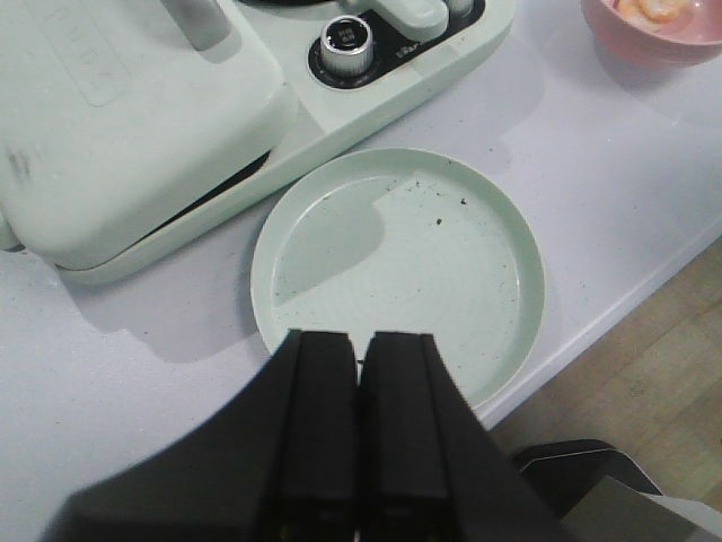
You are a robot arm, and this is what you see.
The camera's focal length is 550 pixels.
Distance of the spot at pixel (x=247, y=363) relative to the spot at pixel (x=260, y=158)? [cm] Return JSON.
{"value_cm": 12.6}
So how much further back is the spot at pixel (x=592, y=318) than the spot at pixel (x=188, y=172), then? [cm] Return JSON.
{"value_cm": 7.0}
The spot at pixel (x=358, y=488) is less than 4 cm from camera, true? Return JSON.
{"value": false}
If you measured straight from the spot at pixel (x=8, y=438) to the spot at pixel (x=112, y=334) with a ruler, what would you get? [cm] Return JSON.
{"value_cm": 8.0}
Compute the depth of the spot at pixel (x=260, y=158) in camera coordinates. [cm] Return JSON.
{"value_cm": 33.3}
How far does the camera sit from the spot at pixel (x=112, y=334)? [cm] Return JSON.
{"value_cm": 35.3}
